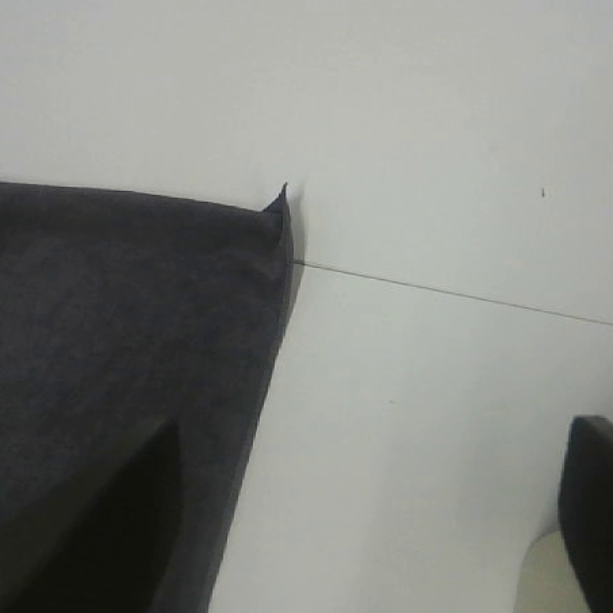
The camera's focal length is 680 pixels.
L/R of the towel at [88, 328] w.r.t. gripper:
Left.
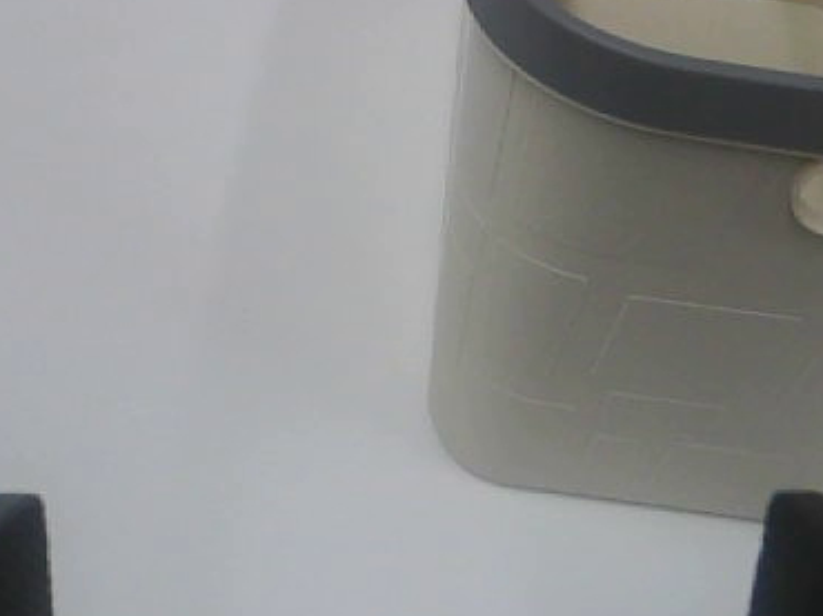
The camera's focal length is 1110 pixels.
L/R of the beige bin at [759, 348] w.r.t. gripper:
Right.
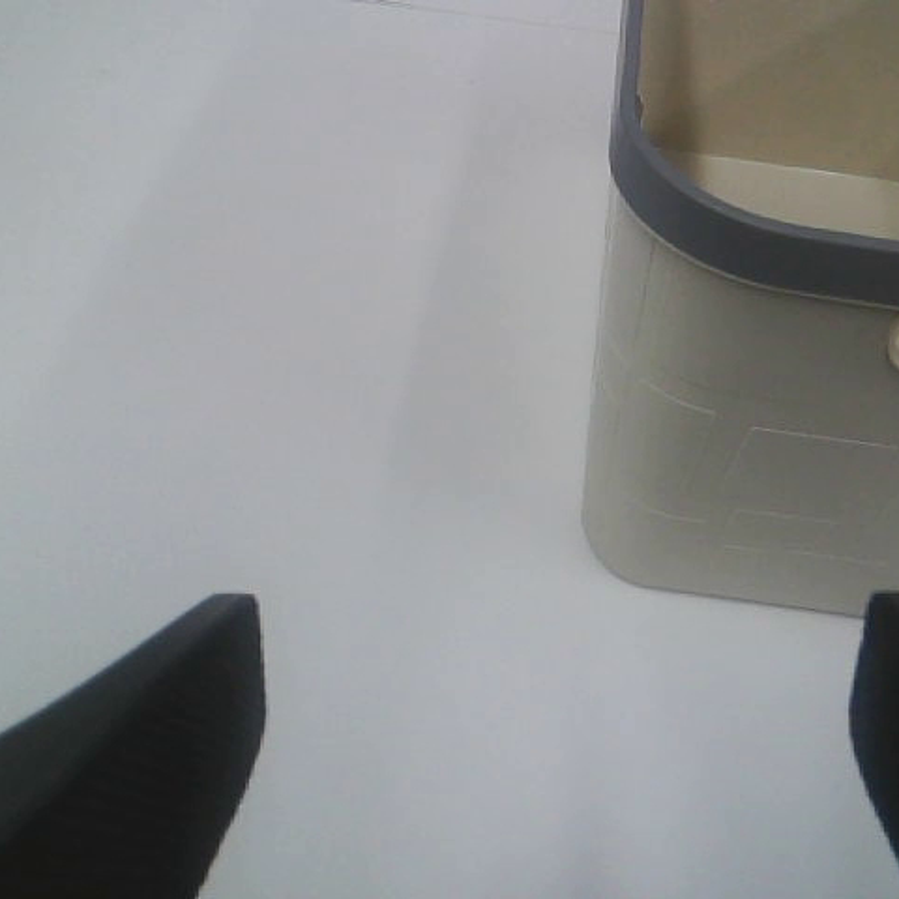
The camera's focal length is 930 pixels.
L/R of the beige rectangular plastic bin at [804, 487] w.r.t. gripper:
Right.
